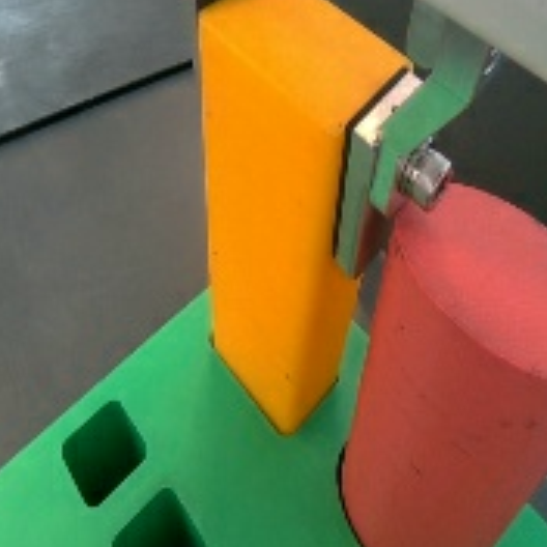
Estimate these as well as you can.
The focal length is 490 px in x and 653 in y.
Input: Is point [268, 222] in excess of 0.065 m from the lens? Answer yes or no.
Output: yes
Input: How far does the camera sit from point [386, 315]?
Output: 0.125 m
Input: Tell me the distance from the viewpoint to point [439, 464].
Output: 0.126 m
Input: Is the distance from the camera to point [330, 427] smaller than the distance from the camera to point [421, 191]? Answer yes or no.
Output: no
